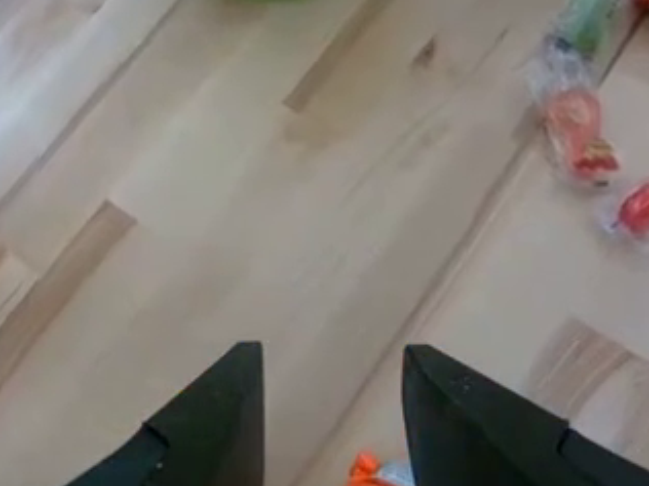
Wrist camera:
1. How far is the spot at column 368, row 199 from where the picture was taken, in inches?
13.1 inches
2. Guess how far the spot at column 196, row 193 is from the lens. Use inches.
13.4 inches
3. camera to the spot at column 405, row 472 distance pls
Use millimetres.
278 millimetres
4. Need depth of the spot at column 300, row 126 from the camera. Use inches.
13.8 inches
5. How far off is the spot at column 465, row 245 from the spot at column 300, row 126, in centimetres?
10.5 centimetres
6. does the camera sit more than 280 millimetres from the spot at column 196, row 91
Yes
